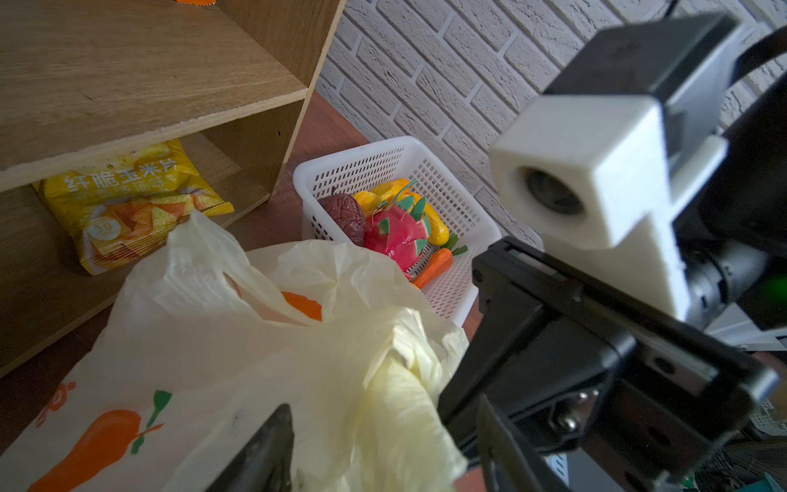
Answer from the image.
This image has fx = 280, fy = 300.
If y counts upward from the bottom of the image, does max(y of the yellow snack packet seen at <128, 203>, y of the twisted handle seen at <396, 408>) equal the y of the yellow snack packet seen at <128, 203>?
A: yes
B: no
A: yes
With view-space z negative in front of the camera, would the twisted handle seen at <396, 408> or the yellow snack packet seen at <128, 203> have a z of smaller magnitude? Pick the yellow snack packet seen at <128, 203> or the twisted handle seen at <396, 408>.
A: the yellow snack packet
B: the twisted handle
B: the twisted handle
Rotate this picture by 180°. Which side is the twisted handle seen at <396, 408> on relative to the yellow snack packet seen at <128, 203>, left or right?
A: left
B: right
A: left
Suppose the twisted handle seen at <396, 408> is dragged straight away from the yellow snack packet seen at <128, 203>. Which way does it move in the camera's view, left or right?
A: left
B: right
B: right
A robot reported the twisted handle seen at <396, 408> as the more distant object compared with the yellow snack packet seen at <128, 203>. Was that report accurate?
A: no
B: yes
A: no
